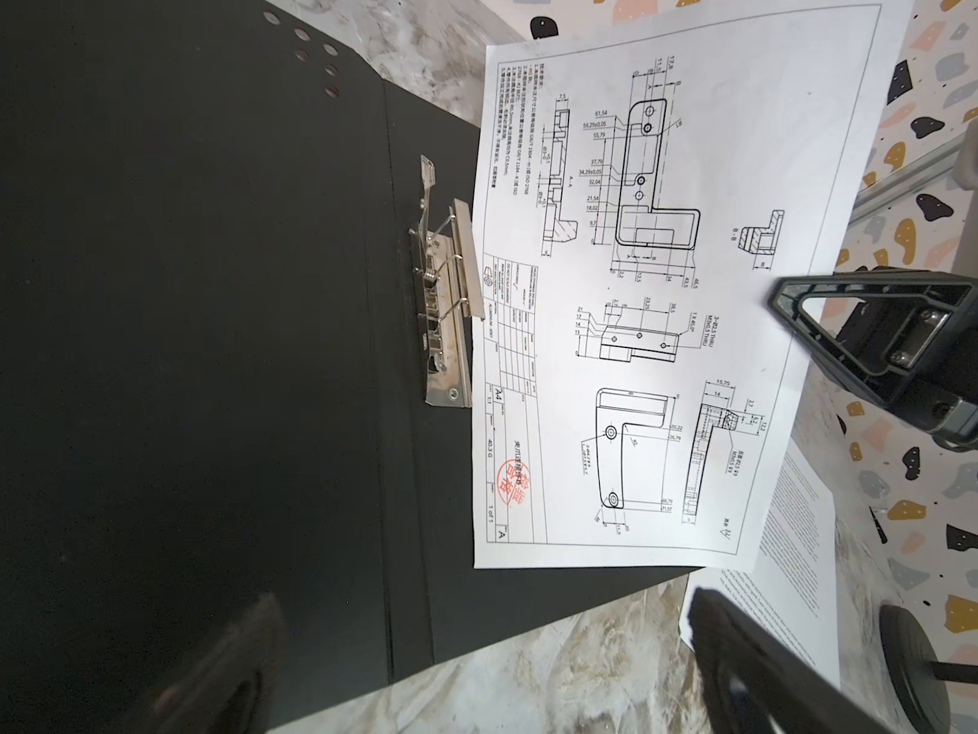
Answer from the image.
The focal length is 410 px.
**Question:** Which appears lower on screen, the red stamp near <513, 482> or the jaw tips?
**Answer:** The jaw tips are lower in the photo.

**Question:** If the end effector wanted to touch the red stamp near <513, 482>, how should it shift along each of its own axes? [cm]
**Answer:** In the gripper's own frame, the offset from the fingertips to the red stamp near <513, 482> is 1.5 cm to the right, 5.3 cm down and 11.1 cm forward.

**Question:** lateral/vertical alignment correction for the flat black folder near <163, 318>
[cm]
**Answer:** 11.3 cm to the left and 4.2 cm up, then it's aligned.

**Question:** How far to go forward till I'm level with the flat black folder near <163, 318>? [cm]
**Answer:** I'd say 8.0 cm.

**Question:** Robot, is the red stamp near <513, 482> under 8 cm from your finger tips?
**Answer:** Nope.

